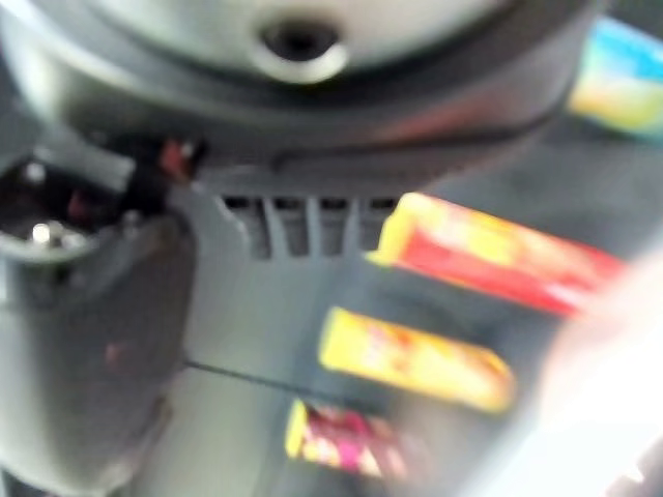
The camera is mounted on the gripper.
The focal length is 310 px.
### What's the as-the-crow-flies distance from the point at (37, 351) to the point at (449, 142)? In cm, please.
~10.9 cm

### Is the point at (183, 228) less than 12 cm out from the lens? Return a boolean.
true

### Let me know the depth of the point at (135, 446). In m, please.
~0.153 m

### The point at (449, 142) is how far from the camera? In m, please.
~0.058 m

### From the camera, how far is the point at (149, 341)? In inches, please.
~3.9 in

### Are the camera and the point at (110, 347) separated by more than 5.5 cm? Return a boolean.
true

